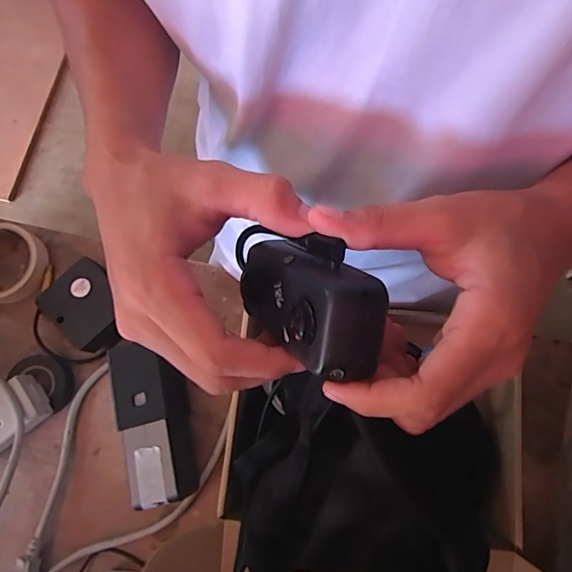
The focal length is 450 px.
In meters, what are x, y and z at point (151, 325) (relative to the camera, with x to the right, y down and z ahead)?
(-0.063, 0.019, 0.221)

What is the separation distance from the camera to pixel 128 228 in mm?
219

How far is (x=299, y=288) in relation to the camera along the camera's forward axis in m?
0.205

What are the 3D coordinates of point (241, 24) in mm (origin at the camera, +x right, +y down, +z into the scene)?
(-20, -124, 217)

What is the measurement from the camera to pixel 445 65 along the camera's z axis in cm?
19.7

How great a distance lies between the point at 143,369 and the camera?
45.3 centimetres

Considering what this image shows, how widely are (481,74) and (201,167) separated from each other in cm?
13.5

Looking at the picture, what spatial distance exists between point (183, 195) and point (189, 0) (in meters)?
0.106

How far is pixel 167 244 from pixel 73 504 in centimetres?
41.1

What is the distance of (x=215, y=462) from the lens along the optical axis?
0.481 meters

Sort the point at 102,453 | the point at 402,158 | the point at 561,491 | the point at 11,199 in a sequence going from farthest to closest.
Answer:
the point at 11,199, the point at 102,453, the point at 561,491, the point at 402,158

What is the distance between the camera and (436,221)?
201 mm

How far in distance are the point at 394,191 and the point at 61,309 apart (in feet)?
1.242

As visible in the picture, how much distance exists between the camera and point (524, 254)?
196mm

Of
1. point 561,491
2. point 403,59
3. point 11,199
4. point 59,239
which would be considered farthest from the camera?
point 11,199

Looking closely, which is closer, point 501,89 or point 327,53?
point 501,89

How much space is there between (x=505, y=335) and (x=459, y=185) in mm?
106

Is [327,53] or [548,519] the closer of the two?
[327,53]

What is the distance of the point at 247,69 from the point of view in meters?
0.239

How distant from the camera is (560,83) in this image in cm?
19.1

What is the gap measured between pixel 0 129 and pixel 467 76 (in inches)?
78.94

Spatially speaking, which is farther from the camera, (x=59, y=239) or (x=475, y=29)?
(x=59, y=239)

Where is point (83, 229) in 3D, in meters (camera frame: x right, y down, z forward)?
(-0.664, -0.186, 1.550)
